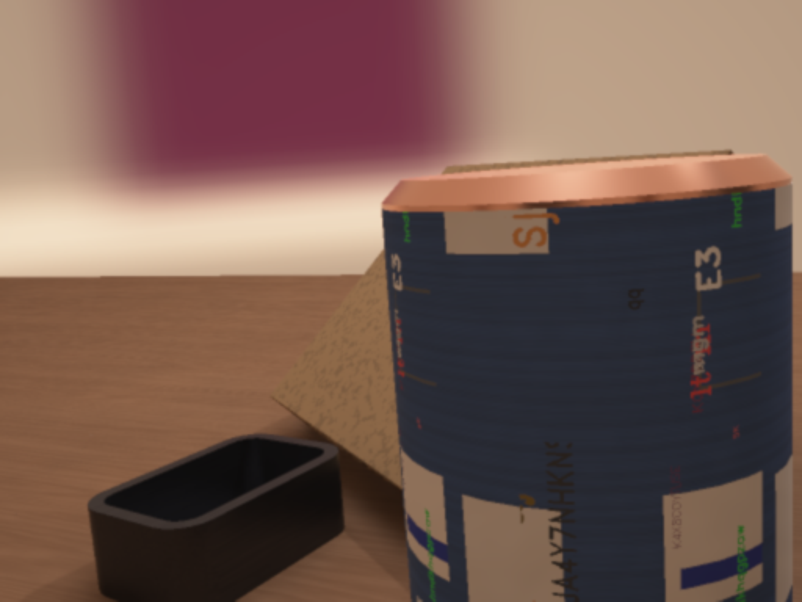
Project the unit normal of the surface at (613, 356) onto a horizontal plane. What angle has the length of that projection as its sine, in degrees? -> 90 deg
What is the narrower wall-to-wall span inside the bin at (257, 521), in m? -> 0.037 m
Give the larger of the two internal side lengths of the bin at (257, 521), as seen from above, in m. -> 0.062 m
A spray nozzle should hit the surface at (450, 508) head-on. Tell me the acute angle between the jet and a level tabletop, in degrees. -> 0 deg
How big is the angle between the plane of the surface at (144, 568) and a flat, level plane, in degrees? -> 90 deg
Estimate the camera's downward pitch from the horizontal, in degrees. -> 9 deg
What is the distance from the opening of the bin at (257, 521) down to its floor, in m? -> 0.021 m
